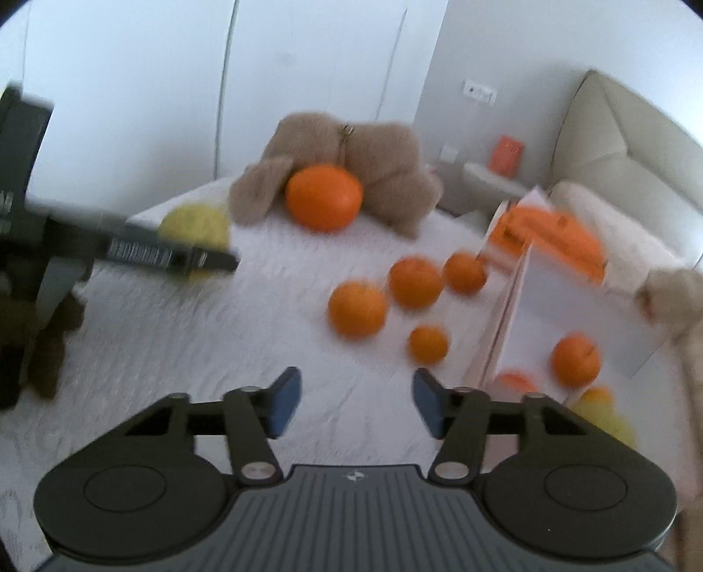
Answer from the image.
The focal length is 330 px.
**Question:** Distance of the spot at pixel (342, 66) from the lens? I need it in millimeters. Reply in plain English.
**Answer:** Relative to the camera, the spot at pixel (342, 66) sits at a depth of 817 millimeters.

**Question:** Guess how far the spot at pixel (513, 149) is from the lens. I need it in millimeters. Reply in plain English.
**Answer:** From where the picture was taken, the spot at pixel (513, 149) is about 1322 millimeters away.

**Question:** Judging from the image, how far is the spot at pixel (480, 432) from the spot at pixel (513, 149)? I need it in millimeters. Reply in plain English.
**Answer:** The actual distance between the spot at pixel (480, 432) and the spot at pixel (513, 149) is close to 1625 millimeters.

